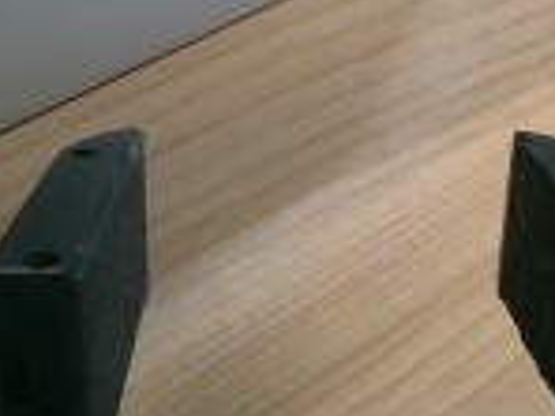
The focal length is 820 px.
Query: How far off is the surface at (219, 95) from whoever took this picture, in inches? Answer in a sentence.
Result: The camera sees the surface at (219, 95) at a depth of 6.2 in.
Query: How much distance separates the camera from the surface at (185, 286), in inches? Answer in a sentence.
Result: The z-distance from the camera to the surface at (185, 286) is 5.5 in.
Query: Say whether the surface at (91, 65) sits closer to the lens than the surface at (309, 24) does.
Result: Yep.
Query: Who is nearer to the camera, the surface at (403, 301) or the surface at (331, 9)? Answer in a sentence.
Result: Measured from the camera, the closer of the surface at (403, 301) and the surface at (331, 9) is the surface at (403, 301).
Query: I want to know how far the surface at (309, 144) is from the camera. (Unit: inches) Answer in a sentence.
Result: Seen from the camera, the surface at (309, 144) lies at a depth of 6.2 in.
